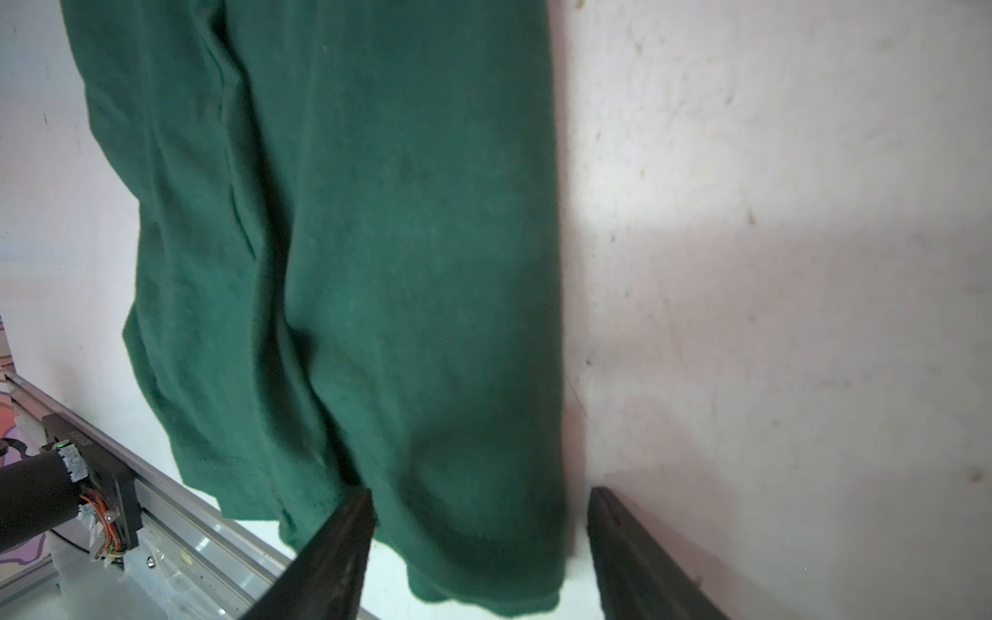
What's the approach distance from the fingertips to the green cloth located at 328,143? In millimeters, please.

48 mm in the pointing direction.

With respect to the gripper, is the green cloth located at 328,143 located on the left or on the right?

I'd say left.

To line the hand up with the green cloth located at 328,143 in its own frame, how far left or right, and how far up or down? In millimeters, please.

Move the gripper 41 mm to the left and 82 mm up.

